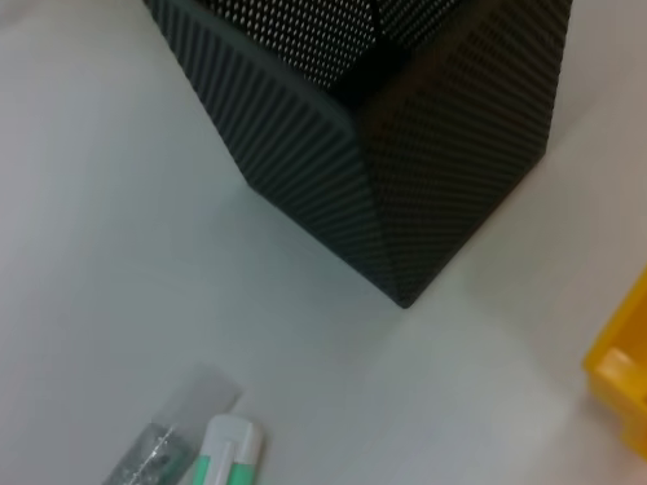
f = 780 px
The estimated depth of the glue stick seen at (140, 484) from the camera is 226 millimetres.
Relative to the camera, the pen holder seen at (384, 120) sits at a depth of 153 millimetres.
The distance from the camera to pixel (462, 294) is 235 millimetres.
